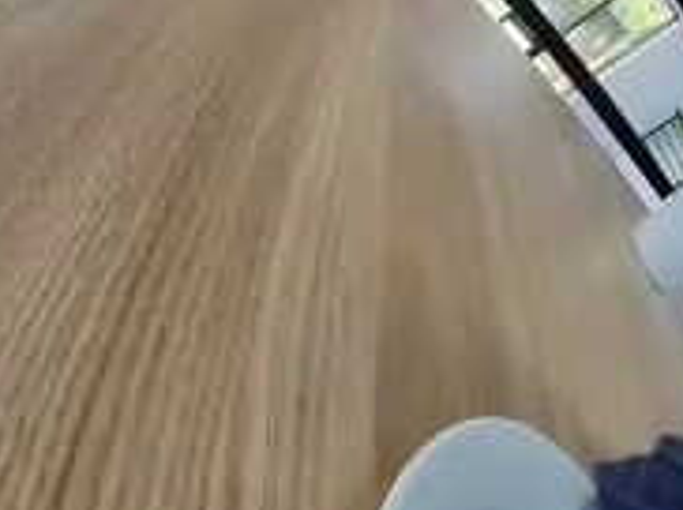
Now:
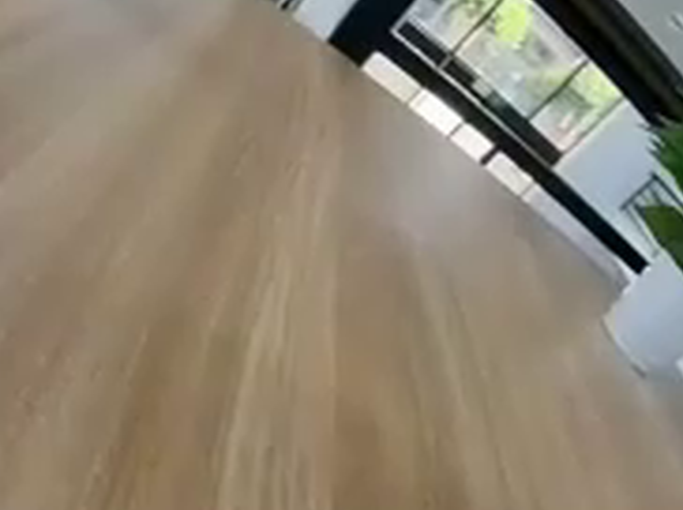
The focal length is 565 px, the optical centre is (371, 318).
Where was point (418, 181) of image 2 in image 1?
[470, 50]
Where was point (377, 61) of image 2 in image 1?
out of view
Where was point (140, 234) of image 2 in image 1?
[186, 24]
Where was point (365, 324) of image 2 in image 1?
[416, 171]
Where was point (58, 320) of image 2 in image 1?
[87, 90]
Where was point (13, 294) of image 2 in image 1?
[37, 54]
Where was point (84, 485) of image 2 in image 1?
[103, 274]
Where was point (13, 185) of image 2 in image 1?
out of view
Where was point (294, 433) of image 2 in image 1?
[341, 262]
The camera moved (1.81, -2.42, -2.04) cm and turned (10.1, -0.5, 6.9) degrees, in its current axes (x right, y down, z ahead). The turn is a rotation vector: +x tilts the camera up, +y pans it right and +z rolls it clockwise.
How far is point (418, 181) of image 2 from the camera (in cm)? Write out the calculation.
Same point in image 1: (470, 50)
Lens distortion: too large to triangulate
Depth ≈ 44.1 cm
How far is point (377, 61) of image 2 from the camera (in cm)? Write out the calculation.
Same point in image 1: out of view, so can't triangulate
Depth ≈ 69.9 cm
